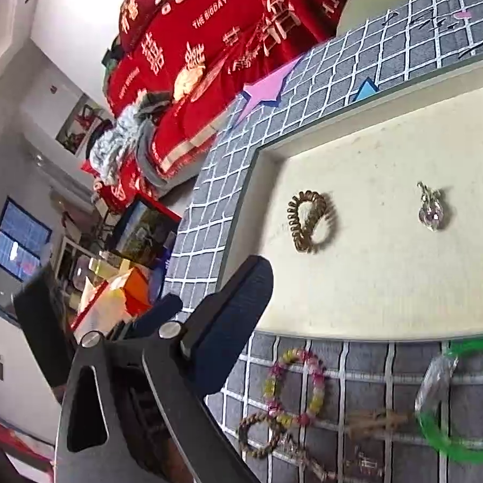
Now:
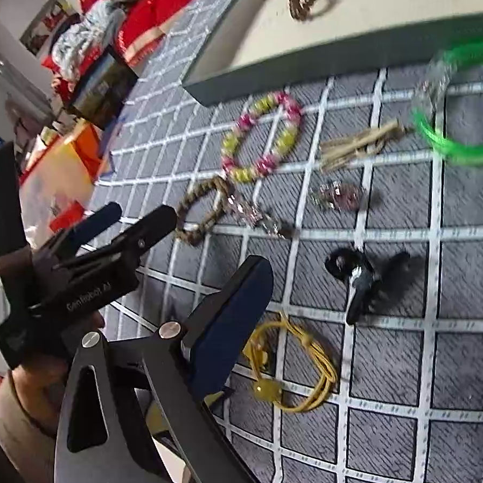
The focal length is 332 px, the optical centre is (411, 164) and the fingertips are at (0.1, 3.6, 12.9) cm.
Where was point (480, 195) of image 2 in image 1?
[477, 480]
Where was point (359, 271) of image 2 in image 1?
out of view
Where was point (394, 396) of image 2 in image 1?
out of view
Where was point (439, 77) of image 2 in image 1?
[441, 376]
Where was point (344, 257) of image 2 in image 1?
out of view
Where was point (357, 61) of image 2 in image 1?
[366, 338]
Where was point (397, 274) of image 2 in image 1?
out of view
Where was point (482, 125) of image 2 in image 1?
[482, 419]
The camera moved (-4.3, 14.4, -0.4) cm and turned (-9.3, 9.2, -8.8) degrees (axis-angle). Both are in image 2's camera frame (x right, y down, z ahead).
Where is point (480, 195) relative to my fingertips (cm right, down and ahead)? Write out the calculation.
Same point in image 1: (477, 480)
Lens distortion: too large to triangulate
Estimated depth ≈ 15.7 cm
Right of the camera = (x − centre x) × depth / focal length = (480 − 411) × 15.7 / 332 = 3.3 cm
Down from the camera = (y − centre y) × depth / focal length = (195 − 164) × 15.7 / 332 = 1.5 cm
From the fingertips = (right, down, depth) − fingertips = (3.3, 1.5, 15.7) − (0.1, 3.6, 12.9) = (3.2, -2.1, 2.8) cm
Between the fingers? no
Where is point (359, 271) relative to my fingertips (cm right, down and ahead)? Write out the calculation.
Same point in image 1: out of view, so can't triangulate
Estimated depth ≈ 14.1 cm
Right of the camera ≈ -2.3 cm
Down from the camera ≈ 4.7 cm
From the fingertips = (right, down, depth) − fingertips = (-2.3, 4.7, 14.1) − (0.1, 3.6, 12.9) = (-2.4, 1.1, 1.2) cm
Between the fingers? maybe
